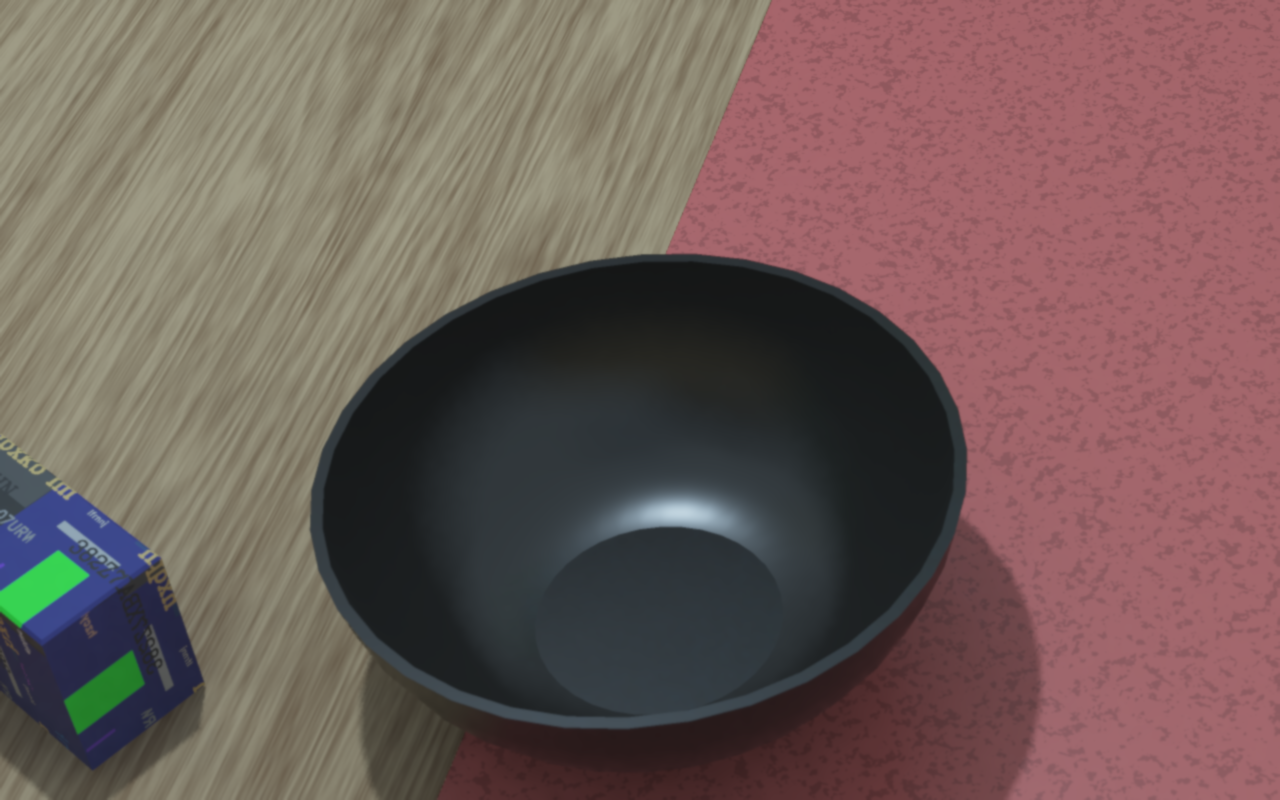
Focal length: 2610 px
How far do you reckon the bowl near [641, 508] is from pixel [1066, 68]? A rough figure will do. Don't use digits.
Answer:
Twenty-two centimetres.
Estimate the true distance between pixel [1117, 367] and pixel [680, 196]. A rough figure will do. Don't use digits.
Answer:
Fifteen centimetres.
Please report the distance between the lens and pixel [1117, 367]. A rough figure will do. Don't use digits.
Answer:
Seventy centimetres.
Estimate how far from the lens the bowl near [641, 508] is. A rough figure will do. Don't use digits.
Answer:
Sixty-eight centimetres.
Kindly provide the distance between pixel [251, 517] and pixel [1213, 119]. A rough figure will do. Don't use digits.
Answer:
Thirty-one centimetres.
Find the depth of pixel [873, 568]. A rough figure will do. Don't use digits.
Answer:
Sixty-four centimetres.
